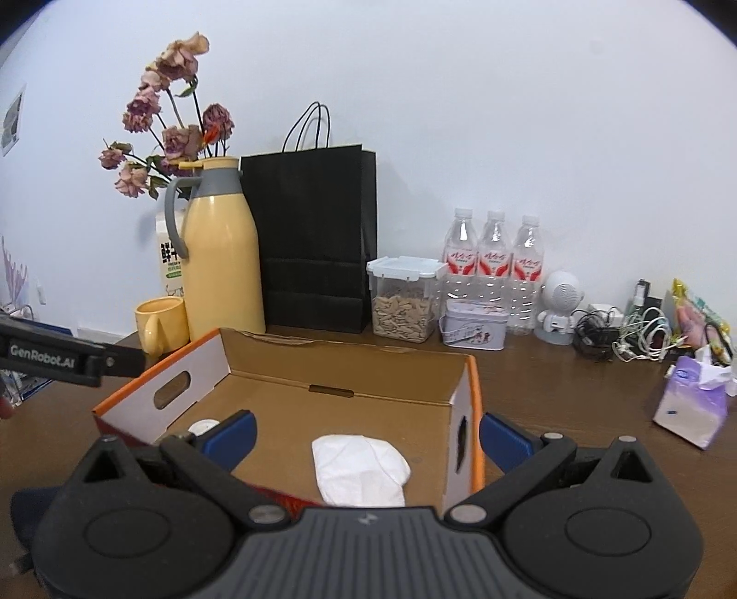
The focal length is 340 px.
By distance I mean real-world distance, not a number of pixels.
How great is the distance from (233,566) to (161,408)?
1.166 ft

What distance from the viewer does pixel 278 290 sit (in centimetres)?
62.6

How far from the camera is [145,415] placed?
298mm

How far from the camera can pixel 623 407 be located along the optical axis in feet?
1.224

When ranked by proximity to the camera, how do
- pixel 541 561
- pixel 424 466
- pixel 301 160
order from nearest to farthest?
pixel 541 561, pixel 424 466, pixel 301 160

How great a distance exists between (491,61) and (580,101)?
19.1 centimetres

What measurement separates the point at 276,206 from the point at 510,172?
1.448 ft

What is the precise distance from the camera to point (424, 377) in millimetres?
388

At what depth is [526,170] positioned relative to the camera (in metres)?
0.546

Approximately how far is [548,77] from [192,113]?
0.807 m

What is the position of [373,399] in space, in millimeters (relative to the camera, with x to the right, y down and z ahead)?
(5, 81, 409)

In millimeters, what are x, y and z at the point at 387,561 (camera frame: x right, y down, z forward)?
(3, 35, 44)

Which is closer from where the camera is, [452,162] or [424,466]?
[424,466]

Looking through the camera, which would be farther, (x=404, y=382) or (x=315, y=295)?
(x=315, y=295)

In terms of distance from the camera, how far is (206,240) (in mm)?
465

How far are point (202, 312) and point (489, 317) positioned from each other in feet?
1.524

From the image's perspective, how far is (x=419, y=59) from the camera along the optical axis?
0.506 metres

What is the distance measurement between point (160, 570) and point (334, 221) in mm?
565

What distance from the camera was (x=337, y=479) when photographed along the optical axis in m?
0.271

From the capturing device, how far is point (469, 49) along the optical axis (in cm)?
47.5

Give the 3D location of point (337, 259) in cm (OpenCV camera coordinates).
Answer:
(-5.5, -12.5, 57.6)

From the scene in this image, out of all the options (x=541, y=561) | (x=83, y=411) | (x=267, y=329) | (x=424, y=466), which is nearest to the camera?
(x=541, y=561)

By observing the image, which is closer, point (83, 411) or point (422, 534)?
point (422, 534)
